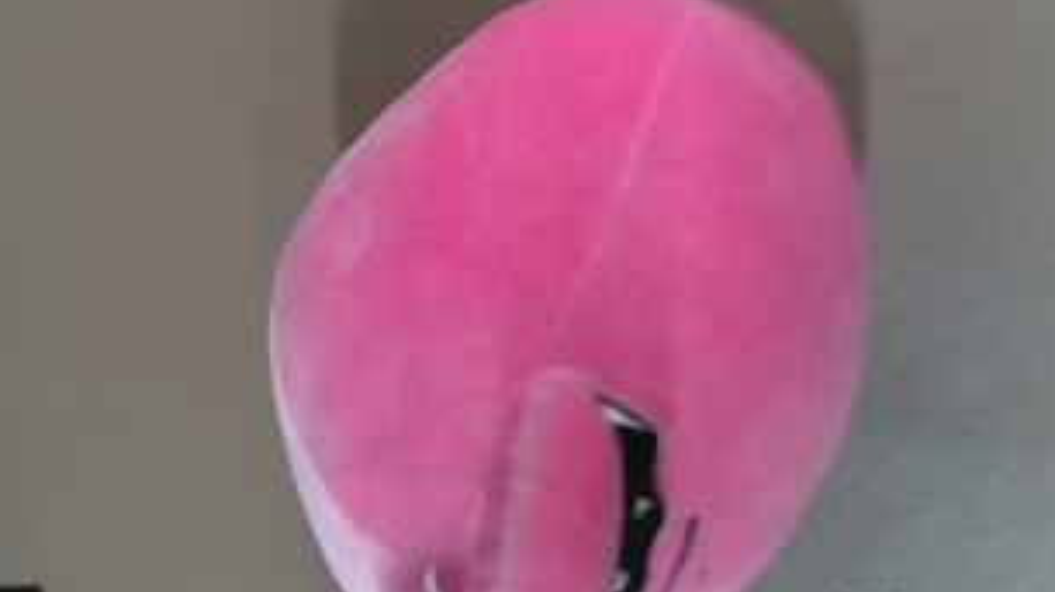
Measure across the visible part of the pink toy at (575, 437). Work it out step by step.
Physical span ≈ 13.2 cm
Opposite edges: (299, 479), (853, 396)
Span in pixels = sqrt((853 - 299)^2 + (479 - 396)^2) = 560 px
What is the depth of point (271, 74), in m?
0.413
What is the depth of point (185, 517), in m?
0.487
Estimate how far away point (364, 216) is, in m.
0.307
